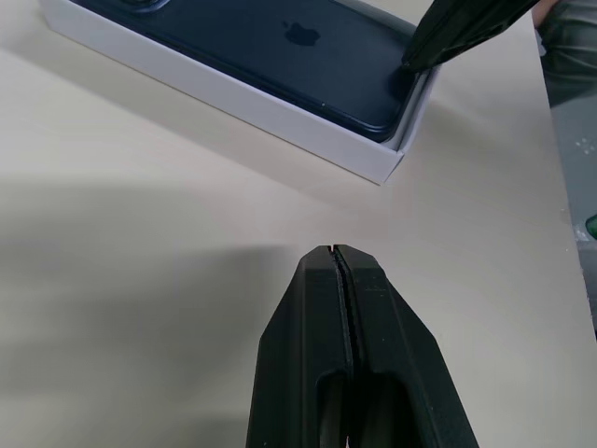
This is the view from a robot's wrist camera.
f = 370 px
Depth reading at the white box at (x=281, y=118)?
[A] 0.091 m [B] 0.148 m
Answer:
B
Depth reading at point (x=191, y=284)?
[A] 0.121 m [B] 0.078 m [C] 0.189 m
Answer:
A
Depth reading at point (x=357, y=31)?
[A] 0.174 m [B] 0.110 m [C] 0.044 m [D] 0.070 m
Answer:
A
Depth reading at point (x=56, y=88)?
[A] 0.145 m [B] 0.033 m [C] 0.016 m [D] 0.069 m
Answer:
A
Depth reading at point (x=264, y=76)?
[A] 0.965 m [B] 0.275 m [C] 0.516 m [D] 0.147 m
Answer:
D
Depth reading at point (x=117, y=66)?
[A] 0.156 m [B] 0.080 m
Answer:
A
